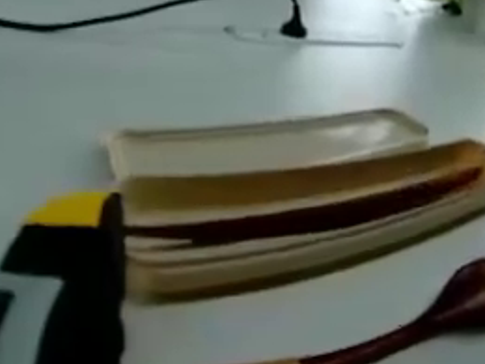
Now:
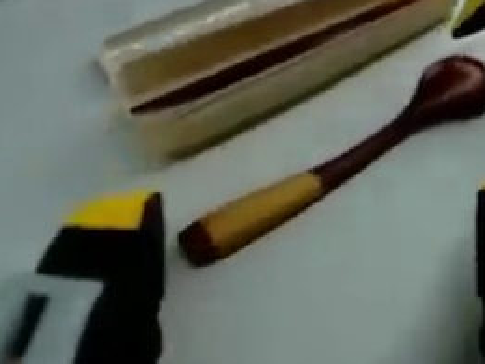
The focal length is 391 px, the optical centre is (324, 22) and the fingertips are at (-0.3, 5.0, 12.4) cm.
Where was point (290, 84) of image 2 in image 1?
[304, 257]
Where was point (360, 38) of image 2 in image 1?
[394, 223]
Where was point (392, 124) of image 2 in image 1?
[405, 327]
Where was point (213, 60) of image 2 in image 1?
[230, 202]
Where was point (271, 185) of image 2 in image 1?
out of view
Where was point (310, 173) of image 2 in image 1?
[299, 363]
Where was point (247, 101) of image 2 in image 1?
[252, 265]
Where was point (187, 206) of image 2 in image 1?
[155, 357]
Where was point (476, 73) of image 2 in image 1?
out of view
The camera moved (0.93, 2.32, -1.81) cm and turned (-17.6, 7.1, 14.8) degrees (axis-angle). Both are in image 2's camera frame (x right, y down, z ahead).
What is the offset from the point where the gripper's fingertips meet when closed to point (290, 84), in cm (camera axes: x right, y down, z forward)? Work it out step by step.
Match in image 1: (304, 257)
Lens distortion: too large to triangulate
Depth ~ 18.6 cm
Right of the camera = (x - centre x) * depth / focal length = (290 - 324) * 18.6 / 391 = -1.6 cm
Down from the camera = (y - centre y) * depth / focal length = (84 - 22) * 18.6 / 391 = 2.9 cm
Offset = (right, down, depth) - fingertips = (-1.6, 2.9, 18.6) - (-0.3, 5.0, 12.4) = (-1.3, -2.1, 6.2) cm
Between the fingers? no
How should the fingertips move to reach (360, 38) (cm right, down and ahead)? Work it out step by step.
Match in image 1: (394, 223)
Lens distortion: too large to triangulate
Depth ~ 21.0 cm
Right of the camera = (x - centre x) * depth / focal length = (360 - 324) * 21.0 / 391 = 1.9 cm
Down from the camera = (y - centre y) * depth / focal length = (38 - 22) * 21.0 / 391 = 0.9 cm
Offset = (right, down, depth) - fingertips = (1.9, 0.9, 21.0) - (-0.3, 5.0, 12.4) = (2.2, -4.1, 8.6) cm
Between the fingers? no
